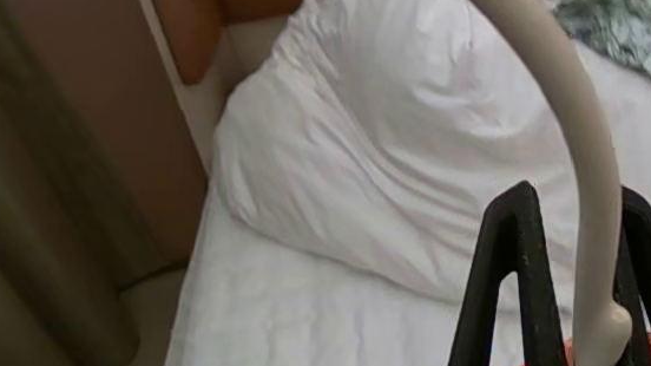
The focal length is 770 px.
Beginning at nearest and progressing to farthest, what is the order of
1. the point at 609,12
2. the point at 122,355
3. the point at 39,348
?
the point at 609,12, the point at 39,348, the point at 122,355

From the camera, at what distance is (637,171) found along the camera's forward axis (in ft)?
3.02

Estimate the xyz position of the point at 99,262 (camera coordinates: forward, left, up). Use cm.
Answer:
(214.9, 56.6, -21.1)

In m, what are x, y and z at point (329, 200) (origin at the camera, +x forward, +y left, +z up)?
(1.174, -0.010, -0.026)

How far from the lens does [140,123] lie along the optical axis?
6.812ft

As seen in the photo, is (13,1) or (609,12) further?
(13,1)

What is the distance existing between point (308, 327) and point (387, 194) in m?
0.22

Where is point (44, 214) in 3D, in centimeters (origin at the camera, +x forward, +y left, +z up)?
(189.7, 61.2, -7.6)

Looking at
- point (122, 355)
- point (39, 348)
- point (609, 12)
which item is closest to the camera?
point (609, 12)

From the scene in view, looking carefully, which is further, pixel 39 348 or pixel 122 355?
pixel 122 355

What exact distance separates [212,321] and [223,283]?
8.6cm

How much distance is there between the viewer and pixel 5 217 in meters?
1.75

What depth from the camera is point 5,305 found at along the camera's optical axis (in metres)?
1.62

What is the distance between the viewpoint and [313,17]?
123.1 centimetres

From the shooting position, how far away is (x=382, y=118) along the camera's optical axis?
3.499 ft

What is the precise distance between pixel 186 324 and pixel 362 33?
1.641ft

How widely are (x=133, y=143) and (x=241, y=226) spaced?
2.669ft

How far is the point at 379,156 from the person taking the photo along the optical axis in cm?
111.6

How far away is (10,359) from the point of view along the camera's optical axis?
1.60 m

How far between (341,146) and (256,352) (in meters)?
0.32

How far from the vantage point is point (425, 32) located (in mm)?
972

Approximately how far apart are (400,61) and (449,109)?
0.09 m
